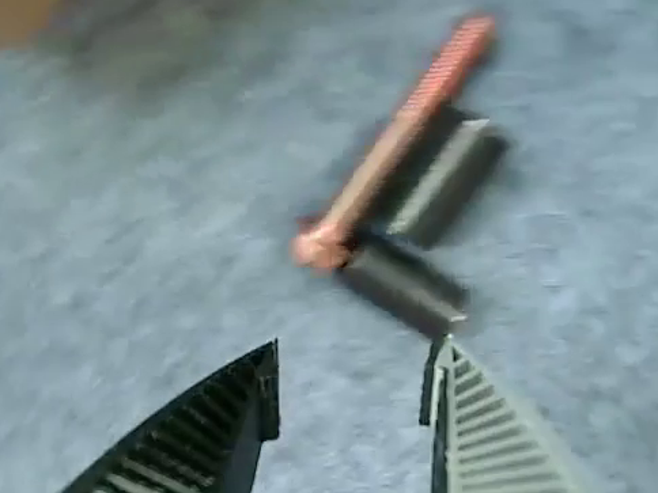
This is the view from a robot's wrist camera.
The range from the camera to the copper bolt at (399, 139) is 15.7 centimetres.
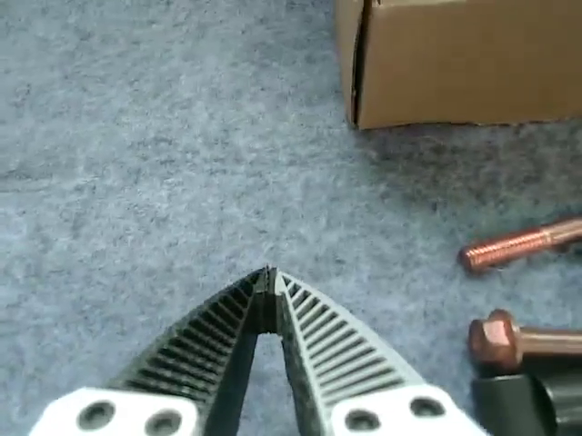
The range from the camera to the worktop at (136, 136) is 16.0 centimetres.
